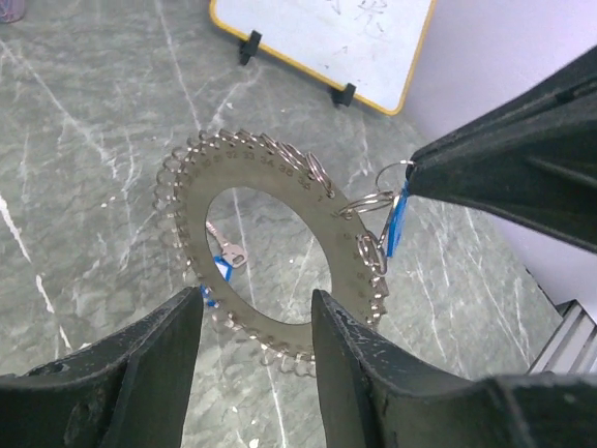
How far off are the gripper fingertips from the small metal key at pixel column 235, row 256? About 0.229 m.
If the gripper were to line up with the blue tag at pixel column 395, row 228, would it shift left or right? Right.
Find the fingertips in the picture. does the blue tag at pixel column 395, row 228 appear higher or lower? Higher.
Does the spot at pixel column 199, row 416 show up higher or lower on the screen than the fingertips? Lower.
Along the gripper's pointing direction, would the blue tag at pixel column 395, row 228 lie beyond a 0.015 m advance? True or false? True.
